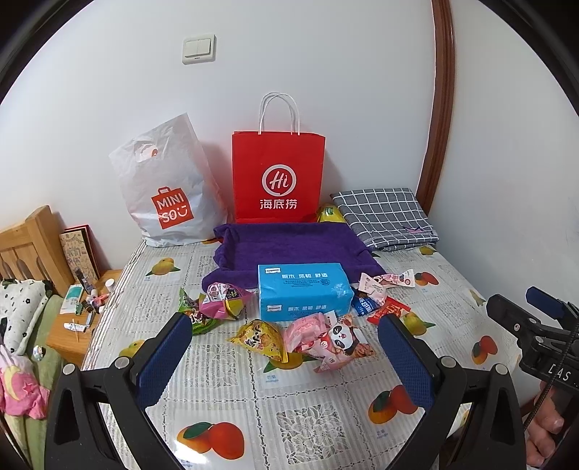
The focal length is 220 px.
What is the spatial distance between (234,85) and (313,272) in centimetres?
50.9

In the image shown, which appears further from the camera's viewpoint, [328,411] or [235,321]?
[235,321]

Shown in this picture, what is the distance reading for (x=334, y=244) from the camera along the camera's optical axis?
577 mm

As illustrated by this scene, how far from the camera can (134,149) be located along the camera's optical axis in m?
0.36

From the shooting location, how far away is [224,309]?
0.32m

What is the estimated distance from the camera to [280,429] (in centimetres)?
20.7

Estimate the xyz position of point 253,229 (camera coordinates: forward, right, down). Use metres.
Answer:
(0.580, -0.083, -0.056)

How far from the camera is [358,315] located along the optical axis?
37.5 cm

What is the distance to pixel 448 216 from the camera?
649 millimetres

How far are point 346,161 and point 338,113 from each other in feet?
0.52

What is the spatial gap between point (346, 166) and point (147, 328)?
2.232 ft

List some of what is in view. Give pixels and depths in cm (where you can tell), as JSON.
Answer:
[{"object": "folded checked cloth", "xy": [384, 217], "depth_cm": 64.9}, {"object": "purple cloth tray", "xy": [293, 244], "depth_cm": 56.5}, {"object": "wooden headboard", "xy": [29, 250]}, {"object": "small cluttered stand", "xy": [83, 311]}, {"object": "yellow packet", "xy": [261, 339], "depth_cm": 28.4}, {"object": "blue tissue box", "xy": [302, 291], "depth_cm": 34.5}]

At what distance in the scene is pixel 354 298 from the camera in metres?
0.40

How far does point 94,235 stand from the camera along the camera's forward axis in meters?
0.59

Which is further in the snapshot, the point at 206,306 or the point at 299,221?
the point at 299,221

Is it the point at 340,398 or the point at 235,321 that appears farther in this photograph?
the point at 235,321

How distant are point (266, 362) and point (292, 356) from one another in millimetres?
39

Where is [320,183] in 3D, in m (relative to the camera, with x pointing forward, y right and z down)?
(0.559, 0.092, -0.176)
